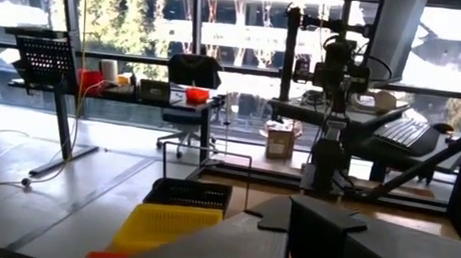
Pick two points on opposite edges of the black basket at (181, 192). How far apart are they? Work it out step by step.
True size ≈ 16.1 cm
Opposite edges: (152, 188), (228, 201)
Apparent size = sqrt((228 - 152)^2 + (201 - 188)^2) = 77 px
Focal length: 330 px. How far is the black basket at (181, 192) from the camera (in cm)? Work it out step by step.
Depth = focal length * true size / apparent size = 330 * 16.1 / 77 = 69.0 cm
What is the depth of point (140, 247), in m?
0.483
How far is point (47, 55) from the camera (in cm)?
245.7
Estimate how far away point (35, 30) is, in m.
2.406
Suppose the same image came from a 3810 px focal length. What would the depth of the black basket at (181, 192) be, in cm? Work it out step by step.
Depth = focal length * true size / apparent size = 3810 * 16.1 / 77 = 796.6 cm
